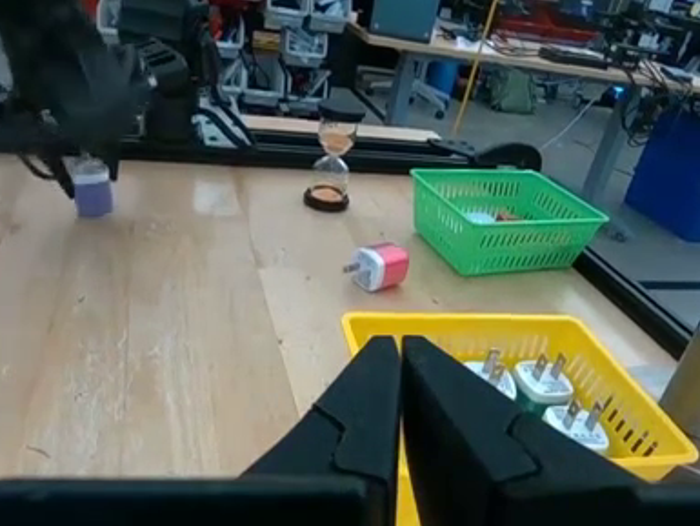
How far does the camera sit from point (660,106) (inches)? Looks like 107.1 inches.
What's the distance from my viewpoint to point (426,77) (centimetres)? Approximately 369.4 centimetres.
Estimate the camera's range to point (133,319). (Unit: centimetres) Approximately 38.0 centimetres.
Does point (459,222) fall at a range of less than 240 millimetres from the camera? Nope.
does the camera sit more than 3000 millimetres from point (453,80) Yep.
